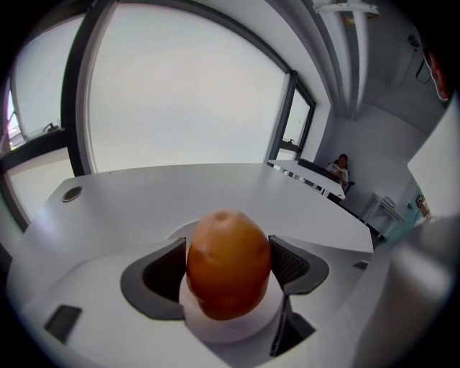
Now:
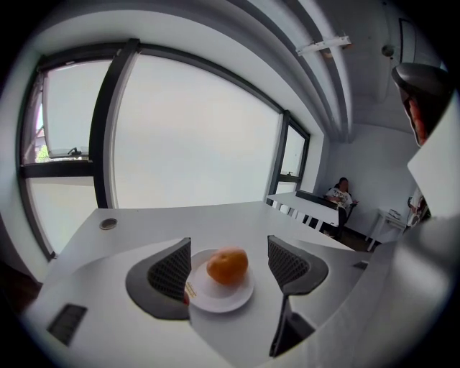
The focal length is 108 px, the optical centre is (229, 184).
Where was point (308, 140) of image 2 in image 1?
[313, 109]
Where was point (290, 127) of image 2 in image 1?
[296, 90]
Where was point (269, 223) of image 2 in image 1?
[278, 186]
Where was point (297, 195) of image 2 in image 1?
[299, 163]
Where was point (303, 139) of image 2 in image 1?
[308, 107]
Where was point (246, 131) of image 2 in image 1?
[248, 87]
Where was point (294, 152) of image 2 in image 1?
[298, 119]
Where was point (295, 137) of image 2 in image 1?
[301, 103]
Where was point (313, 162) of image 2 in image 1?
[316, 133]
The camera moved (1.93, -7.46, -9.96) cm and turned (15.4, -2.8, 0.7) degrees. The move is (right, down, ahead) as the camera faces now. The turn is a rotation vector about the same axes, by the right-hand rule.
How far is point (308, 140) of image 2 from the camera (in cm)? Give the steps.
Match in image 1: (313, 109)
Lens distortion: too large to triangulate
Depth ≈ 161.8 cm
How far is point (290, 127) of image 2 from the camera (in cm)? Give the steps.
Match in image 1: (296, 90)
Lens distortion: too large to triangulate
Depth ≈ 127.3 cm
